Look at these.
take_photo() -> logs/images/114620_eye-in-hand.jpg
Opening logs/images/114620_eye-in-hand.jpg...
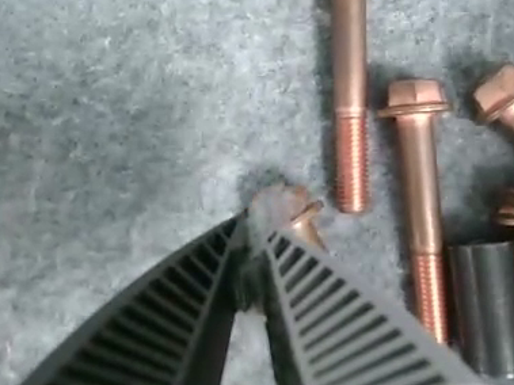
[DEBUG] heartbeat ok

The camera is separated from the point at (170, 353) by 9.5 cm.
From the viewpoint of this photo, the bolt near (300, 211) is 16.8 cm away.
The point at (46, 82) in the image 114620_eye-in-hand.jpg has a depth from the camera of 18.2 cm.
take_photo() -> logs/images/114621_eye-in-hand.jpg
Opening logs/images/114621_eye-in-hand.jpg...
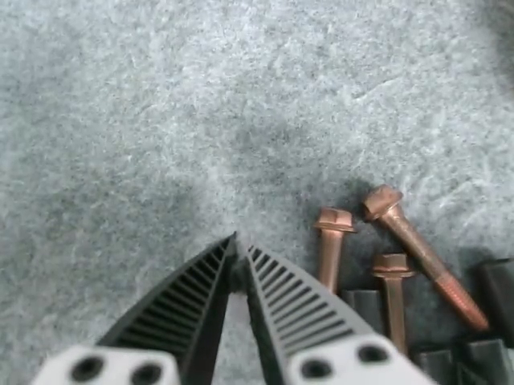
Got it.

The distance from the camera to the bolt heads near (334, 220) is 15.4 cm.
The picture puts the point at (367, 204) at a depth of 15.8 cm.
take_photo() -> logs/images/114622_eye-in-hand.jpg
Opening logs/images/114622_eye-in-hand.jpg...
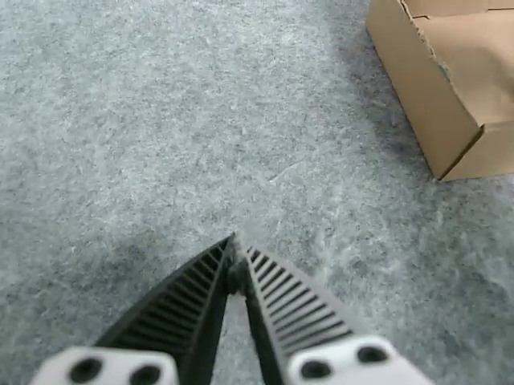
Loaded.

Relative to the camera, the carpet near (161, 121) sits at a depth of 23.9 cm.
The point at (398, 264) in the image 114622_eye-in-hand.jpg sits 19.0 cm from the camera.
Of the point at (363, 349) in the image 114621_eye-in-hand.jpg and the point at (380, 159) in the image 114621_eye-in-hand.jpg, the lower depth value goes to the point at (363, 349) in the image 114621_eye-in-hand.jpg.
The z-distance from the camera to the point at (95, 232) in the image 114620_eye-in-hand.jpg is 17.9 cm.
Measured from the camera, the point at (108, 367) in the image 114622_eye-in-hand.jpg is 7.0 cm away.
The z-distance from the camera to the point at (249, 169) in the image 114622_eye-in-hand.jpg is 22.1 cm.
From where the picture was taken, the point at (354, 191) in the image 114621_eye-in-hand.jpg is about 17.0 cm away.
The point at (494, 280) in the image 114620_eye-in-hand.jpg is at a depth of 15.8 cm.
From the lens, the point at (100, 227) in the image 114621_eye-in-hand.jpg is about 16.7 cm away.
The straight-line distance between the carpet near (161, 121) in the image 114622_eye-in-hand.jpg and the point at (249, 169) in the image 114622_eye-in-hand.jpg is 7.0 cm.
